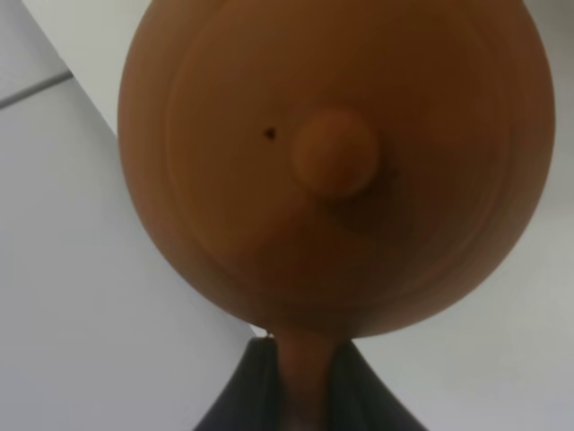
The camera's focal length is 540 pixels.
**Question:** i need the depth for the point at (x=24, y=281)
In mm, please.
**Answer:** Looking through the camera, the point at (x=24, y=281) is about 286 mm away.

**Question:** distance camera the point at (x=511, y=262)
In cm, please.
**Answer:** The point at (x=511, y=262) appears at a camera distance of 21.3 cm.

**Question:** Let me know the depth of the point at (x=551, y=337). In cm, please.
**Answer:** From the lens, the point at (x=551, y=337) is about 23.1 cm away.

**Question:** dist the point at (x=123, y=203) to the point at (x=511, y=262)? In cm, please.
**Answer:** As the crow flies, the point at (x=123, y=203) to the point at (x=511, y=262) is 20.6 cm.

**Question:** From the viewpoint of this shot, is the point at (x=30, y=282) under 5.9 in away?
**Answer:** No

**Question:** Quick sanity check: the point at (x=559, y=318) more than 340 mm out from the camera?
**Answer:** No

